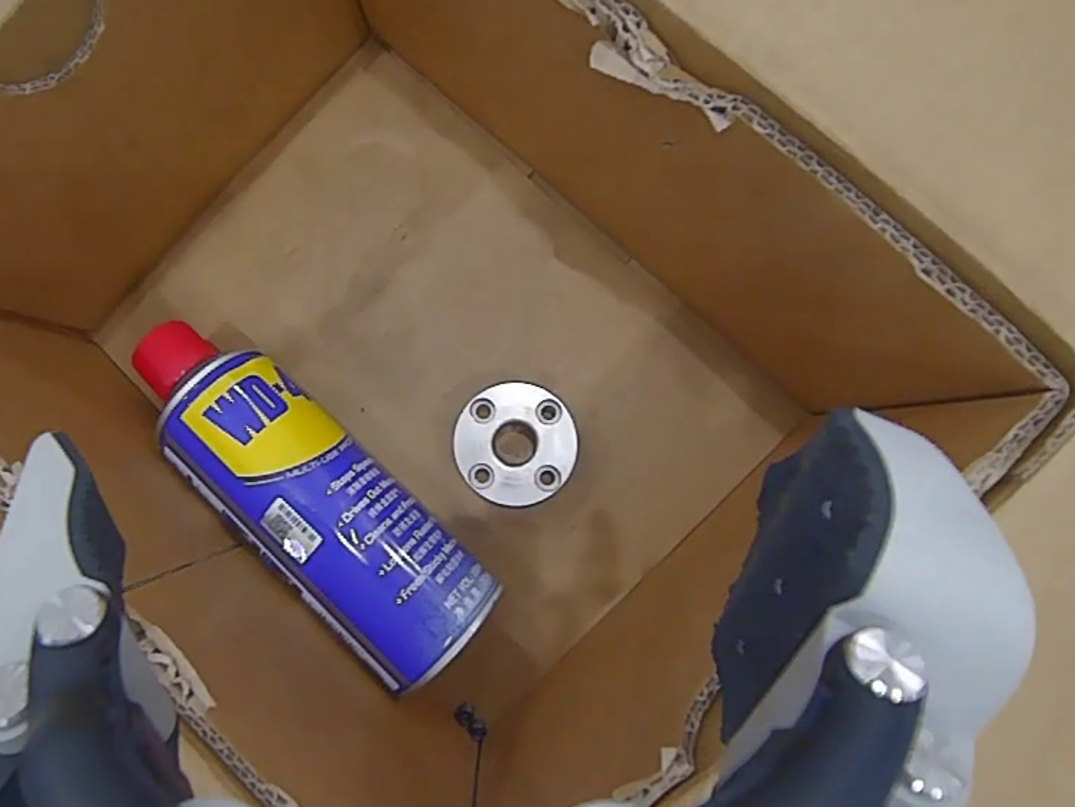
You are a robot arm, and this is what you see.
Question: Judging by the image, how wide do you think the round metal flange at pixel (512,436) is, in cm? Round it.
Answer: roughly 6 centimeters

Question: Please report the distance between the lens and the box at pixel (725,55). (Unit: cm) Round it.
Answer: roughly 18 centimeters

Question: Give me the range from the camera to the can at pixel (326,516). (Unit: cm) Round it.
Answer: roughly 28 centimeters

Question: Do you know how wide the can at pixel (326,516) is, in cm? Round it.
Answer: roughly 6 centimeters

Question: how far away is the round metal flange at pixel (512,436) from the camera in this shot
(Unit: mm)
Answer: roughly 324 millimeters

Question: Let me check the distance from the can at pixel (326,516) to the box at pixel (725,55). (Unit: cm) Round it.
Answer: roughly 21 centimeters

